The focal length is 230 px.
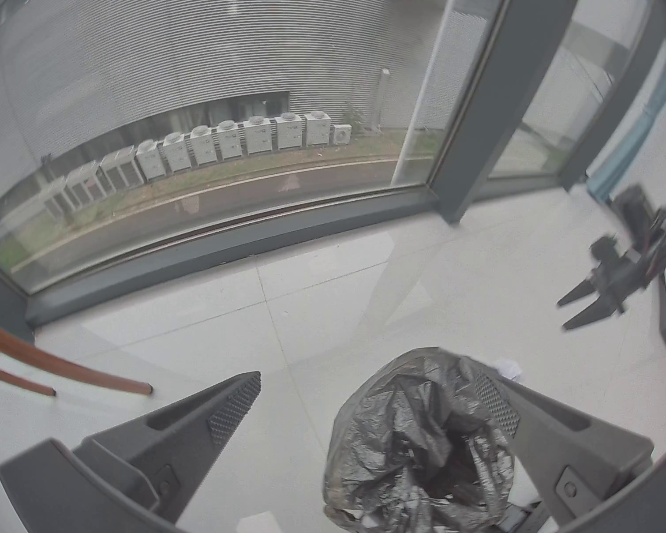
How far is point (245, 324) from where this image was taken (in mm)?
487

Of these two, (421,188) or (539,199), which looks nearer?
(421,188)

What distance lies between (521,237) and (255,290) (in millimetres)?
988

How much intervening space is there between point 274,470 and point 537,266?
102.5 cm

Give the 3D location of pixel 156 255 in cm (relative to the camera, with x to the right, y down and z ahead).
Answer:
(-44.2, -2.7, 50.1)

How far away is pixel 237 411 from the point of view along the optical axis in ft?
0.265

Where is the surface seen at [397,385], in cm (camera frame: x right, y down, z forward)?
(6.8, 13.1, 22.7)

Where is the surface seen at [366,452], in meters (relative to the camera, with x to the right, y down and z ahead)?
(0.029, 0.186, 0.189)

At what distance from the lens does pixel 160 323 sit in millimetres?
459

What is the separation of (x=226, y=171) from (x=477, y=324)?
2.363 feet

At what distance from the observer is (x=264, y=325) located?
49.0 cm

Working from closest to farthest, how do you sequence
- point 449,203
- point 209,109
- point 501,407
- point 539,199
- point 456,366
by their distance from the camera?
point 501,407, point 456,366, point 209,109, point 449,203, point 539,199

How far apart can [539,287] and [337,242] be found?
2.379ft

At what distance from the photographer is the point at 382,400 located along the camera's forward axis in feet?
0.716

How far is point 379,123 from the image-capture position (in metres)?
0.501

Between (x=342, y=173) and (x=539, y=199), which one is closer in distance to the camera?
(x=342, y=173)

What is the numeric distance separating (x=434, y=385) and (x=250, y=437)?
1.165ft

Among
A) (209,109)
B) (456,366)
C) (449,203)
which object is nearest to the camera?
(456,366)

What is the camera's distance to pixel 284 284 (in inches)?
21.69

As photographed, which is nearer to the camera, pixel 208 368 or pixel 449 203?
pixel 208 368

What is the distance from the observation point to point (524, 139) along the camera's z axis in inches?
29.08

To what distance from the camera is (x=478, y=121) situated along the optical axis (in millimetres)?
497

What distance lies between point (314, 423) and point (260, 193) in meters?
0.524
